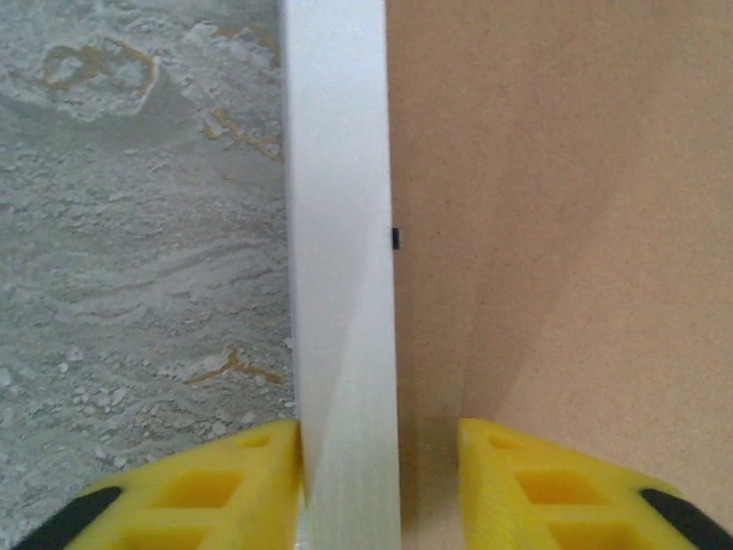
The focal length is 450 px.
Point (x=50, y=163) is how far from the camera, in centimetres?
9.2 cm
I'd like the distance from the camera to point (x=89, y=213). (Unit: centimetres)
9.4 cm
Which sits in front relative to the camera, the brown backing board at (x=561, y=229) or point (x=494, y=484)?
point (x=494, y=484)
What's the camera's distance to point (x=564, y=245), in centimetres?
11.9 cm
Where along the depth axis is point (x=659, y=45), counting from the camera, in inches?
4.6 in
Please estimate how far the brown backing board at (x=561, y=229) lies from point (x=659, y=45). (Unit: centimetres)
5.5 cm
